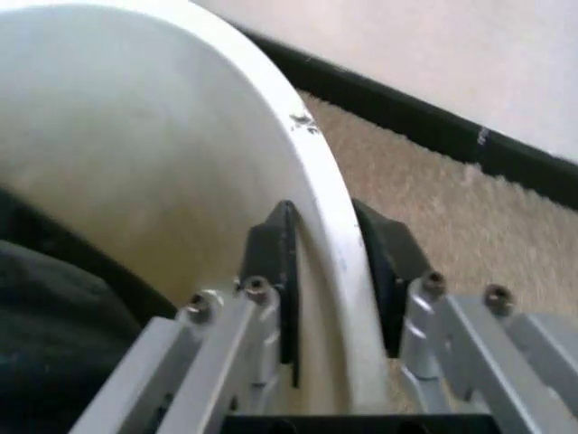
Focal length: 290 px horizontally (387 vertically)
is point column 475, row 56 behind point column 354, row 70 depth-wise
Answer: no
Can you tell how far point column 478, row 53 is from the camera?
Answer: around 30.7 cm
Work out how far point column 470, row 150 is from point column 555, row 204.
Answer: around 12.3 cm
